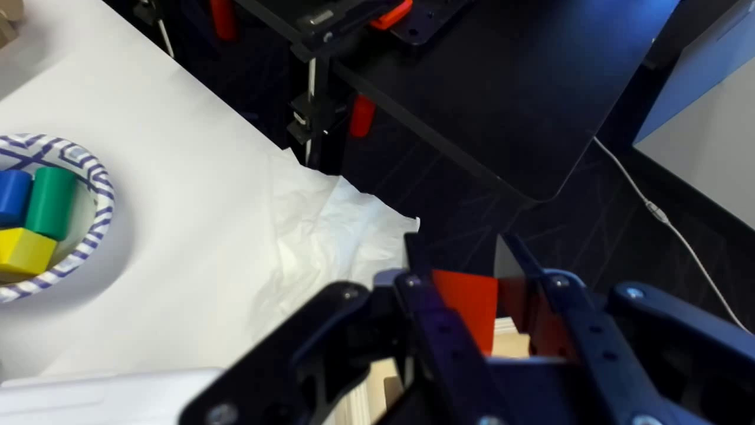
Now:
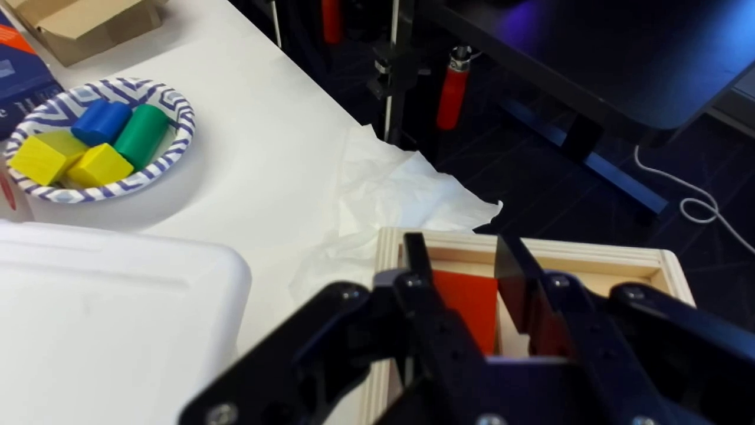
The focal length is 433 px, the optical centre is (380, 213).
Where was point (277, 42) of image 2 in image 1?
[168, 50]
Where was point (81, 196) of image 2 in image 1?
[15, 293]
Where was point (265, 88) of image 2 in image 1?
[170, 115]
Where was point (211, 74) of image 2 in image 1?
[102, 101]
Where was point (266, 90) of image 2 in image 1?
[171, 117]
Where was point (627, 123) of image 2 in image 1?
[518, 195]
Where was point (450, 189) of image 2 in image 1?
[374, 210]
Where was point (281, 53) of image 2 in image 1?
[176, 65]
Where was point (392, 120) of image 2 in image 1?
[312, 150]
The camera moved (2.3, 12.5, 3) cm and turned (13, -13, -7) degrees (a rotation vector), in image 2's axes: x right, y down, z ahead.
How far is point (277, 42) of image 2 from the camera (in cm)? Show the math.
Same point in image 1: (168, 50)
Lens distortion: small
Without the rotation = (168, 50) rotated by (-13, 13, 7) degrees = (300, 147)
Shift in y = 147 − 42 = 105 px
Pixels from centre = 147 − 213 = -66 px
Depth = (focal length × move down − pixels from centre × move ahead) ÷ shift = (433 × 12.5 − (-66) × 3) ÷ 105 = (5412.5 − (-198)) ÷ 105 = 5610.5 ÷ 105 = 53.4 cm
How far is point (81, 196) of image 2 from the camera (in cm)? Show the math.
Same point in image 1: (15, 293)
Lens distortion: small
Without the rotation = (15, 293) rotated by (-13, 13, 7) degrees = (133, 344)
Shift in y = 344 − 196 = 148 px
Pixels from centre = 344 − 213 = 131 px
Depth = (focal length × move down − pixels from centre × move ahead) ÷ shift = (433 × 12.5 − 131 × 3) ÷ 148 = (5412.5 − 393) ÷ 148 = 5019.5 ÷ 148 = 33.9 cm
